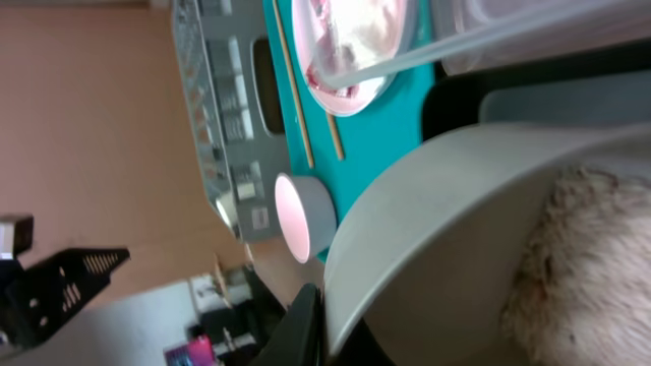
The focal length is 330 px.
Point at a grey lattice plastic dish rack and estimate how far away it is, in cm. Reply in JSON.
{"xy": [218, 26], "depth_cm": 47.9}
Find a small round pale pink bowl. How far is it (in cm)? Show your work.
Location: (303, 202)
Edges: (297, 177), (316, 253)
Span in the image = √((316 - 297)² + (253 - 177)²) = 78 px
Actual span ≈ 9.8 cm
Distance from the camera = focal length · actual span / span in the image = 330 · 9.8 / 78 = 41.5 cm
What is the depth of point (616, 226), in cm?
11.2
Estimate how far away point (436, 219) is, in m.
0.064
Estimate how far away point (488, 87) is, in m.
0.183
